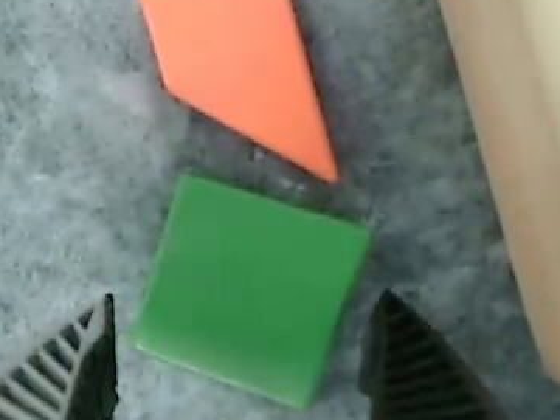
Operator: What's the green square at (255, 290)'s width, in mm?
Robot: Somewhere near 35 mm.
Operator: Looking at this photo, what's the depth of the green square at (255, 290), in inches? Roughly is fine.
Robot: The depth is 5 in.
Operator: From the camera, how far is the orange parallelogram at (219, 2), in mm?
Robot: Maybe 123 mm.
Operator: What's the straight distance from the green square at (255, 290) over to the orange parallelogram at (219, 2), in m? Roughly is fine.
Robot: About 0.05 m apart.
